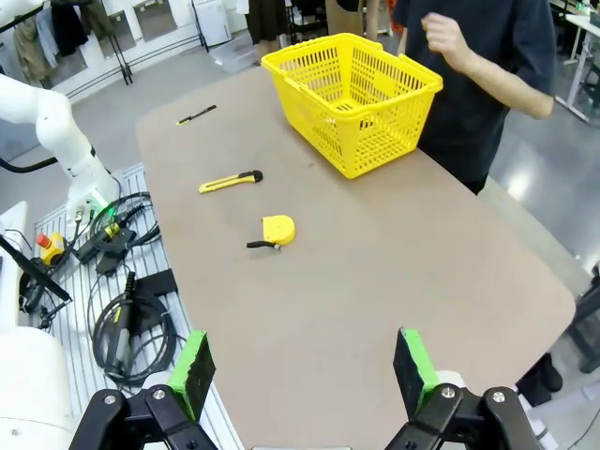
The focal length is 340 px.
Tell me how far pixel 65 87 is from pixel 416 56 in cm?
435.4

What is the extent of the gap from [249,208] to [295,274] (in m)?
0.19

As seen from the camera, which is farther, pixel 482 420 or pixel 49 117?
pixel 49 117

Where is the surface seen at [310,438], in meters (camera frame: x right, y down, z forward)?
(0.014, 0.281, 0.407)

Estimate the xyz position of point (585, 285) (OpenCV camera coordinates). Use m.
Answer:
(1.588, 0.289, 1.392)

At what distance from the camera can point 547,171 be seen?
1.90m

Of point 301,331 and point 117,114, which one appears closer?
point 301,331

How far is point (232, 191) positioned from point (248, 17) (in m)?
1.91

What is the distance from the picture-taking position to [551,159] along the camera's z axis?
6.432 ft

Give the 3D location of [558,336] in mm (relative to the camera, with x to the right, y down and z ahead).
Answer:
(430, 171, 430)

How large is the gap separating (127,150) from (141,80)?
1.57m

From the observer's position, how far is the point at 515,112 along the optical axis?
2326mm

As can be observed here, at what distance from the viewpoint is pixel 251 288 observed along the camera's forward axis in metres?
0.57

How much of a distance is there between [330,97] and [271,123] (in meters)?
0.17

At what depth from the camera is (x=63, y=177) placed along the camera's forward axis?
252.5 centimetres

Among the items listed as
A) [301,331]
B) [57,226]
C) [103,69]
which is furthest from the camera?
[103,69]

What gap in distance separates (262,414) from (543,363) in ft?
4.19

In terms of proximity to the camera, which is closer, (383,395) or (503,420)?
(503,420)

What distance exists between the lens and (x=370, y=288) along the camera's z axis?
541 millimetres

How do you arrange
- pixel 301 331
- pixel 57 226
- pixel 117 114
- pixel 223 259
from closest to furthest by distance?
pixel 301 331 < pixel 223 259 < pixel 57 226 < pixel 117 114

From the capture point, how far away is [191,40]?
3.81m

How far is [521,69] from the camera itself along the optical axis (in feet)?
1.87

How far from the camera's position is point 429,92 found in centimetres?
56.4
